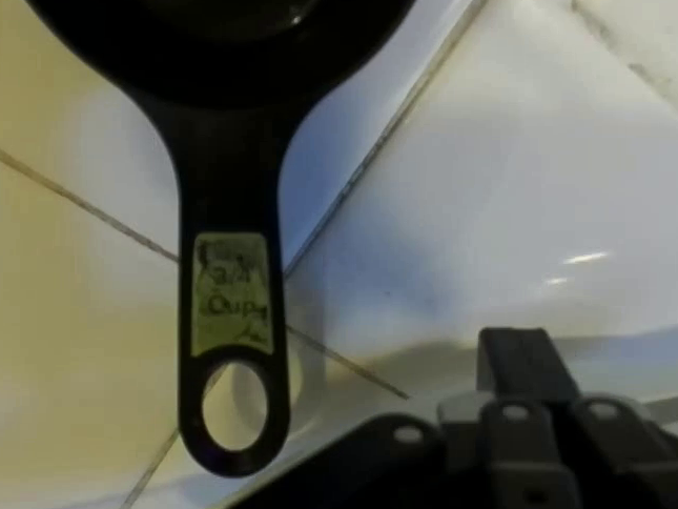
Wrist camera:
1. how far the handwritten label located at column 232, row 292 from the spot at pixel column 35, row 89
6.7 cm
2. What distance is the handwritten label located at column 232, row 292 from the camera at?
15.3 cm
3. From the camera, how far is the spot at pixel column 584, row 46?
18.5 cm
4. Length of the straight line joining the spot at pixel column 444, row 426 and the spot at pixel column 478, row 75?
9.2 cm
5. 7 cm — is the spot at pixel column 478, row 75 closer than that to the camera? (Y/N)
N
